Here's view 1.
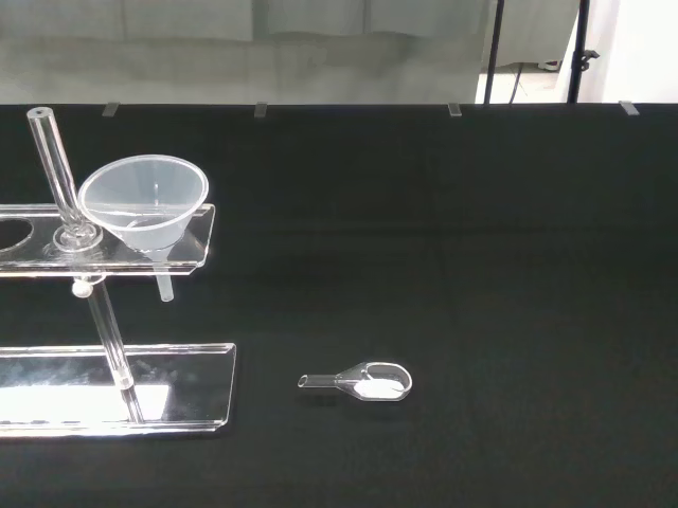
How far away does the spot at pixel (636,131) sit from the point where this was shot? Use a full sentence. From where the picture was taken, the spot at pixel (636,131) is about 100.0 cm away.
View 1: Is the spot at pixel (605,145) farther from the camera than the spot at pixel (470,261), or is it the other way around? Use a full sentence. Ranking the spot at pixel (605,145) and the spot at pixel (470,261) by depth, the farther comes out as the spot at pixel (605,145).
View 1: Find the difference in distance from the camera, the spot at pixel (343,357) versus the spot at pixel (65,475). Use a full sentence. The spot at pixel (343,357) sits deeper in the scene than the spot at pixel (65,475), by 10.3 cm.
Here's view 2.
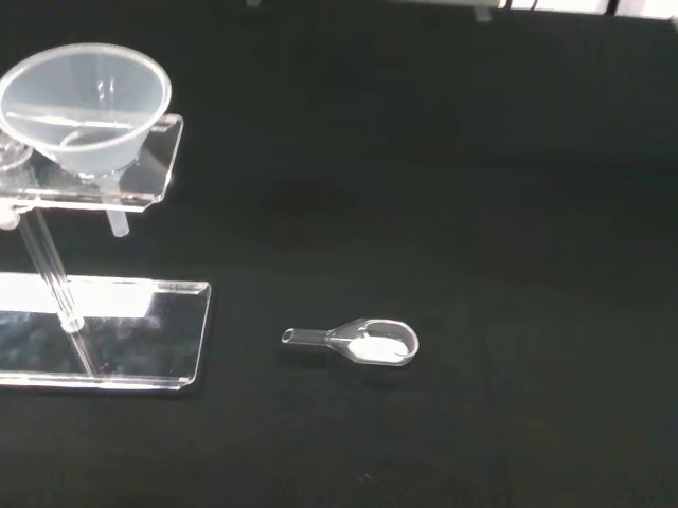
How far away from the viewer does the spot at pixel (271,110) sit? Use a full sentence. The depth of the spot at pixel (271,110) is 71.5 cm.
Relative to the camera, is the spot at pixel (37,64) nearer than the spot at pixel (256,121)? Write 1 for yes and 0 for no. 1
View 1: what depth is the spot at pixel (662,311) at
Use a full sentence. The camera sees the spot at pixel (662,311) at a depth of 70.3 cm.
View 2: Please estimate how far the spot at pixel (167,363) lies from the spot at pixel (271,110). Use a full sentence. The distance from the spot at pixel (167,363) to the spot at pixel (271,110) is 33.3 cm.
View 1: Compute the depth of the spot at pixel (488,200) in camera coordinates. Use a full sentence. The picture puts the spot at pixel (488,200) at a depth of 85.6 cm.
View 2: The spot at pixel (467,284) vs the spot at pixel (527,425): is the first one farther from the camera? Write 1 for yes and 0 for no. 1
